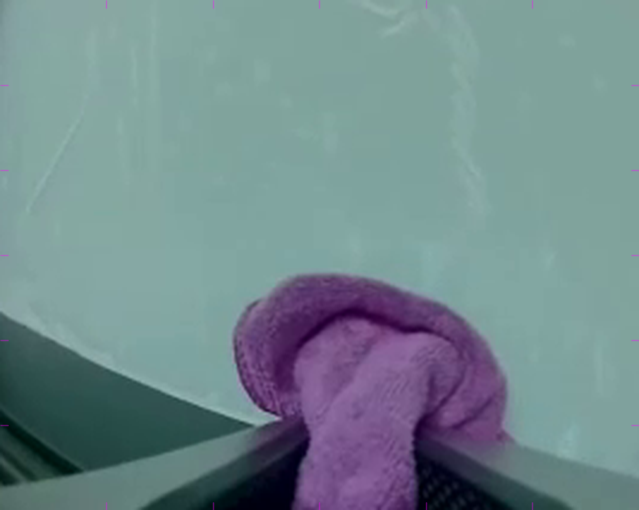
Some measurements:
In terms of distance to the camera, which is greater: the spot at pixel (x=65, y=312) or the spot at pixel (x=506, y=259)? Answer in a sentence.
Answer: The spot at pixel (x=65, y=312) is further away.
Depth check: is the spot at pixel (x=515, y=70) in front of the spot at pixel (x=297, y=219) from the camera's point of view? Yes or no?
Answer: Yes.
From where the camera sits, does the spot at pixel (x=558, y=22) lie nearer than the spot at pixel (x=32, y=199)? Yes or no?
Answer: Yes.
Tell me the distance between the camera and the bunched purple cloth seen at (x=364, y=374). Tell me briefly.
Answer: Roughly 10.2 centimeters.
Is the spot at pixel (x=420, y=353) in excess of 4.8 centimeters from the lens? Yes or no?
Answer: Yes.
